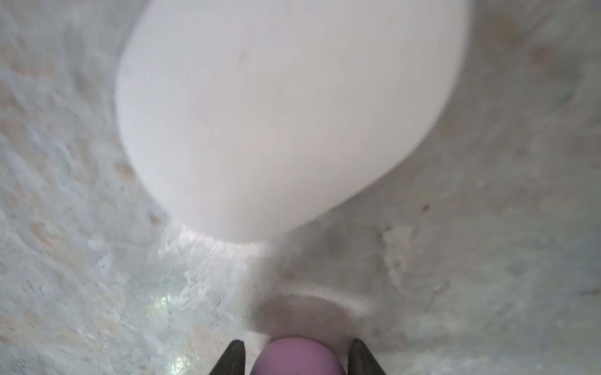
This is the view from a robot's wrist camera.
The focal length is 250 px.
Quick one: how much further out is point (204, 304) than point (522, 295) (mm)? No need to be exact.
22 millimetres

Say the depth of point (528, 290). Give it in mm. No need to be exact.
72 millimetres

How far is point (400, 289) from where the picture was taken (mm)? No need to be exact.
78 millimetres

